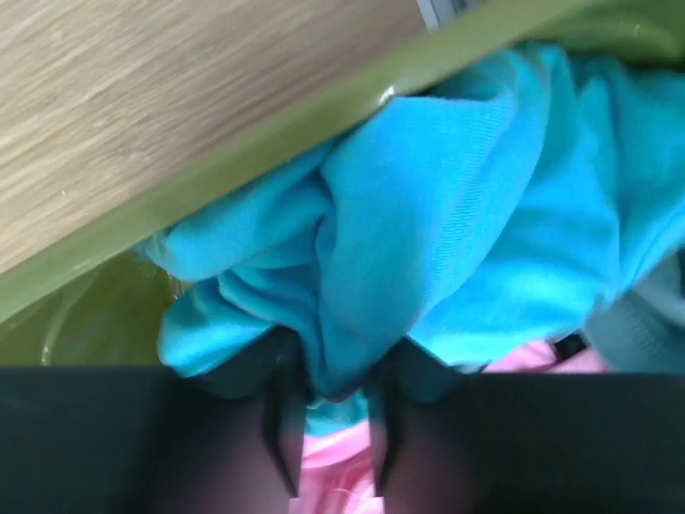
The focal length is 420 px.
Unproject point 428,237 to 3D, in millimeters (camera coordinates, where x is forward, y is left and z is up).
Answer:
(96, -19, 4)

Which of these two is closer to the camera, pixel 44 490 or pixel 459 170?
pixel 44 490

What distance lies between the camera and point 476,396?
3.4 cm

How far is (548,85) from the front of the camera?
0.12 metres

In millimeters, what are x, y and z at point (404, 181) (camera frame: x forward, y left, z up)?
(93, -13, 17)

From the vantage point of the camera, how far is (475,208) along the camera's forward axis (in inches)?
4.01

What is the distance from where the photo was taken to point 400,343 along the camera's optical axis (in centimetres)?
10.0

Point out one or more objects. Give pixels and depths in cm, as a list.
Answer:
- turquoise t-shirt (460, 213): 9.9 cm
- pink t-shirt (338, 455): 24.7 cm

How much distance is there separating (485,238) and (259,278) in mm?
61

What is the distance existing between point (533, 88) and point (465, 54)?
36mm

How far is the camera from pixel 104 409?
1.30 inches

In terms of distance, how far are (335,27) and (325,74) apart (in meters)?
0.03

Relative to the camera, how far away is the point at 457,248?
10.1cm

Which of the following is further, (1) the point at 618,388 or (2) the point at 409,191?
(2) the point at 409,191

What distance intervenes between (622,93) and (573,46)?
0.075ft

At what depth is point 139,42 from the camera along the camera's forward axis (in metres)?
0.23

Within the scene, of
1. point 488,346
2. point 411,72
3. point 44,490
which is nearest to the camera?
point 44,490

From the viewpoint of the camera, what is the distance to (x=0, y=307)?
0.10 meters
